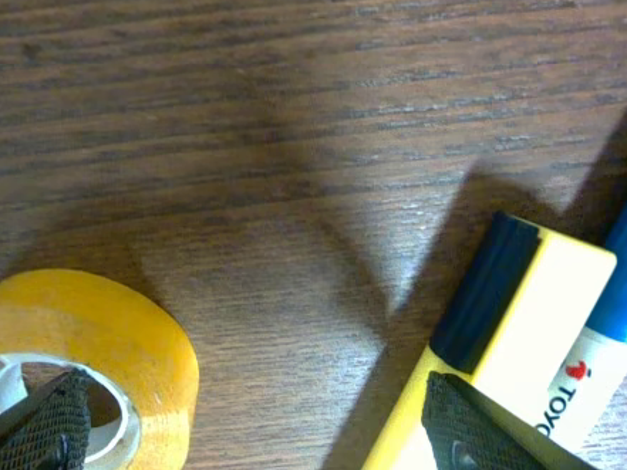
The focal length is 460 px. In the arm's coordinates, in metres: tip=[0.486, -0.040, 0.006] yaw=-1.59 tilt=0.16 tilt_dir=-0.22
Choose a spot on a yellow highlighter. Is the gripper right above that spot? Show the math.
Yellow highlighter: at (506, 332)
Spot straight below the gripper: (257, 358)
Error right in the image ≈ 0.049 m
Error up in the image ≈ 0.015 m
Image right, in the arm's axes = (cos(yaw), sin(yaw)) = (cos(-1.59), sin(-1.59)) = (-0.019, -1.000)
Image up, in the arm's axes = (-sin(yaw), cos(yaw)) = (1.000, -0.019)
Move = error right · image right + error up · image up = 0.049 · (-0.019, -1.000) + 0.015 · (1.000, -0.019) = (0.014, -0.049) m
New position = tip + move = (0.486, -0.040) + (0.014, -0.049) = (0.500, -0.089) m
Distance to move = √(0.014² + (-0.049)²) = 0.051 m
Lined up (within 0.02 m)? 0.051 ≥ 0.02, so no
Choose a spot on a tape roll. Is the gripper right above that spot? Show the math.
Tape roll: at (63, 318)
Spot straight below the gripper: (257, 358)
Error right in the image ≈ -0.038 m
Error up in the image ≈ 0.017 m
Image right, in the arm's axes = (cos(yaw), sin(yaw)) = (cos(-1.59), sin(-1.59)) = (-0.019, -1.000)
Image up, in the arm's axes = (-sin(yaw), cos(yaw)) = (1.000, -0.019)
Move = error right · image right + error up · image up = -0.038 · (-0.019, -1.000) + 0.017 · (1.000, -0.019) = (0.018, 0.038) m
New position = tip + move = (0.486, -0.040) + (0.018, 0.038) = (0.504, -0.002) m
Distance to move = √(0.018² + 0.038²) = 0.042 m
Lined up (within 0.02 m)? 0.042 ≥ 0.02, so no
